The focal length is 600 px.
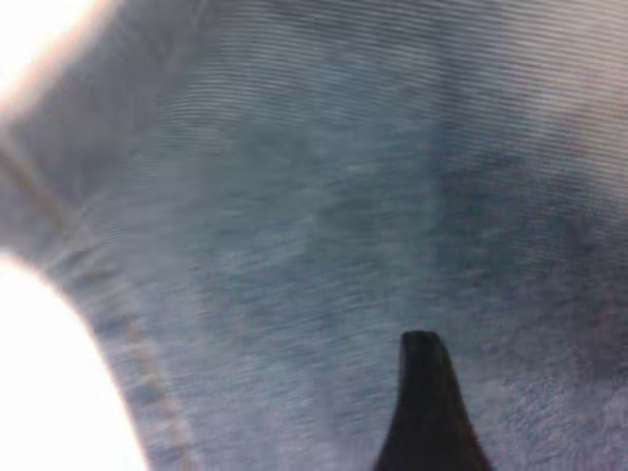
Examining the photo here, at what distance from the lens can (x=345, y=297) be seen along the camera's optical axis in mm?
165

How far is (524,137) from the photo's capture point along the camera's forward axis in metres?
0.148

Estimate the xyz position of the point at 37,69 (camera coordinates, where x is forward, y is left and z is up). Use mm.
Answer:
(158, 73, 45)

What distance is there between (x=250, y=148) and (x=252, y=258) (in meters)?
0.030

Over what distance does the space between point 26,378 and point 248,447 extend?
71mm

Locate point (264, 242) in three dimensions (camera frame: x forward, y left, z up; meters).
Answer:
(0.163, 0.015, 0.000)

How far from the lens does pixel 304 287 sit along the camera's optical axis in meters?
0.165

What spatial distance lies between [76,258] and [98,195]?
20mm

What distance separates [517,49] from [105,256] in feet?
0.396

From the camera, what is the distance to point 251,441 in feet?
0.596

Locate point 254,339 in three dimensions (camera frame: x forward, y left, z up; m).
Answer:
(0.172, 0.019, -0.028)

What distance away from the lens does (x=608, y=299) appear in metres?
0.158

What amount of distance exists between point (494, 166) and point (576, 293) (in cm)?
4.1

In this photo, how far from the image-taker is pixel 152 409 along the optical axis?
0.183m

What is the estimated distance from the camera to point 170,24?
0.151m

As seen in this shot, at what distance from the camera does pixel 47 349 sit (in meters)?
0.181

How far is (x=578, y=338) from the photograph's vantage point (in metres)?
0.162

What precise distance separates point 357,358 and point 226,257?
47 millimetres
